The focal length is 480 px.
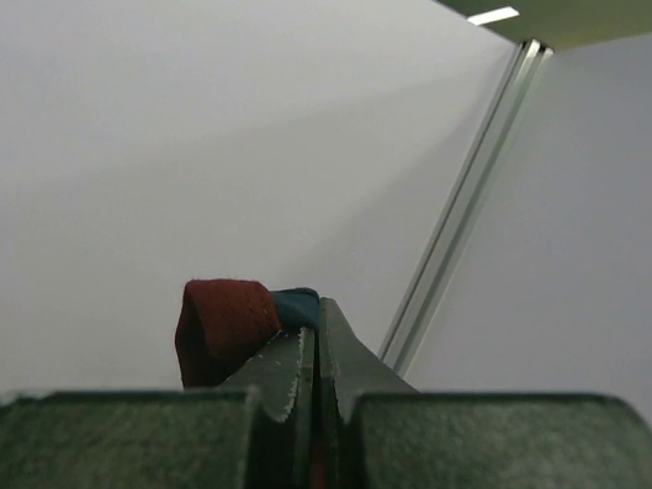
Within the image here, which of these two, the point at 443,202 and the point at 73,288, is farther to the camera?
the point at 443,202

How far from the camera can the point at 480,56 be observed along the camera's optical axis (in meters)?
0.526

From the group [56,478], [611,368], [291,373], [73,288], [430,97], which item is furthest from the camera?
[430,97]

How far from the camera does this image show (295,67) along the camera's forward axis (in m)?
0.480

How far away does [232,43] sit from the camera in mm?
459

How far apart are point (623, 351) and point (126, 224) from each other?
44.6 centimetres

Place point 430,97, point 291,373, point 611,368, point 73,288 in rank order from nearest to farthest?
point 291,373 < point 611,368 < point 73,288 < point 430,97

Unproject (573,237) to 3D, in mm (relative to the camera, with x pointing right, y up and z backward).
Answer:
(218, 7, -425)

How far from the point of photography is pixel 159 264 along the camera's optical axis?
1.632ft

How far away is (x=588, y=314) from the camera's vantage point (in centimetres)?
38.6

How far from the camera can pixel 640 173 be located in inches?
15.31

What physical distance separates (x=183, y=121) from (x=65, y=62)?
0.366ft

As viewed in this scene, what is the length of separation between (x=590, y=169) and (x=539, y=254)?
0.088 metres

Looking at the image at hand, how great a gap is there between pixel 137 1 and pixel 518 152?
1.333 feet

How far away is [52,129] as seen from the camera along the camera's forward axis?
1.438ft

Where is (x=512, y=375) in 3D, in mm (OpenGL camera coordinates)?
(167, -117, -433)

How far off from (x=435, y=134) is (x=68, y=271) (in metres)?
0.412

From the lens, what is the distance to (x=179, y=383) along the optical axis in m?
0.538

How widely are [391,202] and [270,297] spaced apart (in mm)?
439

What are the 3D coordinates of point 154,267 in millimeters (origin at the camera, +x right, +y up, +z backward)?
(-177, -24, -497)

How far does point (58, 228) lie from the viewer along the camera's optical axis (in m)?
0.462

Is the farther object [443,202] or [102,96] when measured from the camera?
[443,202]

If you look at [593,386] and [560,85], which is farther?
[560,85]
